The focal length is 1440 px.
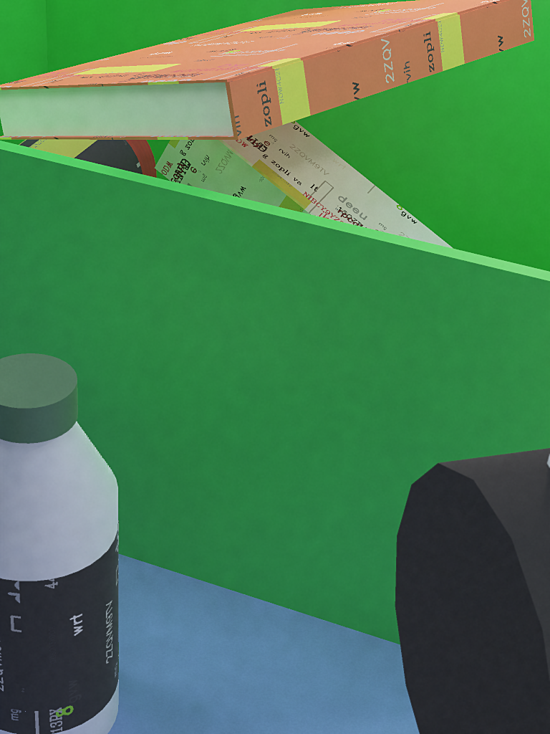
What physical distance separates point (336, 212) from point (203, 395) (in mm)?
176

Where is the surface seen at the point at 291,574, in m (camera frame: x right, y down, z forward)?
(0.007, 0.080, 0.560)

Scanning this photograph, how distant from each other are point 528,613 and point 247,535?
287 millimetres

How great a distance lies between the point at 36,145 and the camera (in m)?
0.71

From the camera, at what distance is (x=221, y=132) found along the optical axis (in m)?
0.53

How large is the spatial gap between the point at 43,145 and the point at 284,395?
0.829ft

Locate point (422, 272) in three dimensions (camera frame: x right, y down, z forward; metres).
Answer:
(0.048, -0.031, 0.470)

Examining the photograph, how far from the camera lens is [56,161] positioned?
1.656ft

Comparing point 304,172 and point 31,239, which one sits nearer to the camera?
point 31,239

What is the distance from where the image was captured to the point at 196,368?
52.6cm

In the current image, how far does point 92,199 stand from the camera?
0.51 m

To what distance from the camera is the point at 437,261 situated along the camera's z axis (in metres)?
0.47

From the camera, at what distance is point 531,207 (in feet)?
2.52

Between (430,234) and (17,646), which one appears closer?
(17,646)

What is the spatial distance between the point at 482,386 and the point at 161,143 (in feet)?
1.32

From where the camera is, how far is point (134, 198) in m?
0.50

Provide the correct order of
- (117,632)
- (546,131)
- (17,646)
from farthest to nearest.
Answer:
(546,131)
(117,632)
(17,646)
